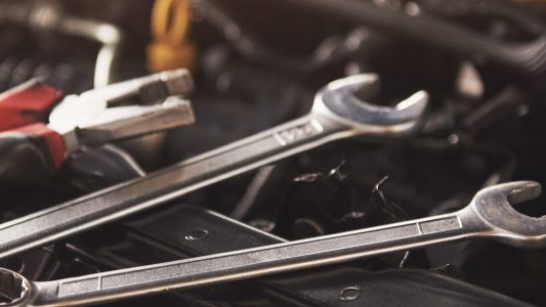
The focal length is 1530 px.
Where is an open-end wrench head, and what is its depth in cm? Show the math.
Location: (367, 112)
Edge pixels: (317, 96), (422, 115)
Apparent size = sqrt((422 - 317)**2 + (115 - 96)**2) = 107 px
True size ~ 3.7 cm
Depth = focal length * true size / apparent size = 1530 * 3.7 / 107 = 52.9 cm
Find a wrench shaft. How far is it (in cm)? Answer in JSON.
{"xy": [110, 201], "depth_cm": 49.1}
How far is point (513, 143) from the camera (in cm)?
57.3
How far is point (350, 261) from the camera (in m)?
0.465
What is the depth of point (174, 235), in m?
0.482
